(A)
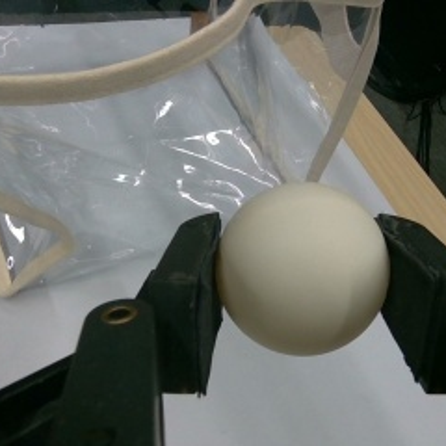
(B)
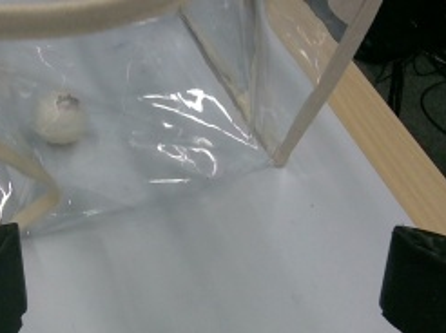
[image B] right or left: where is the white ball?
left
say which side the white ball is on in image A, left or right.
right
